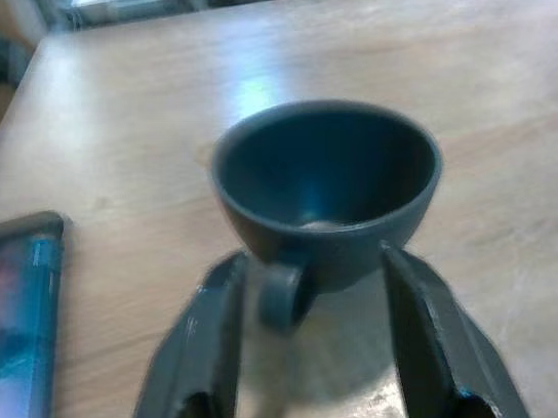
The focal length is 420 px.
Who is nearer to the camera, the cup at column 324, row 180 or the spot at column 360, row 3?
the cup at column 324, row 180
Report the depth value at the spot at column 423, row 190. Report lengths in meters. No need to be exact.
~0.16 m
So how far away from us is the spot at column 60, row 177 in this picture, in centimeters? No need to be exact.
~30 cm
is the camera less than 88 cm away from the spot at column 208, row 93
yes
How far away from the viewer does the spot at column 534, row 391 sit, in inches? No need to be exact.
~6 in
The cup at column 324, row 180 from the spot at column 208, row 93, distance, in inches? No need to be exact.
~9 in
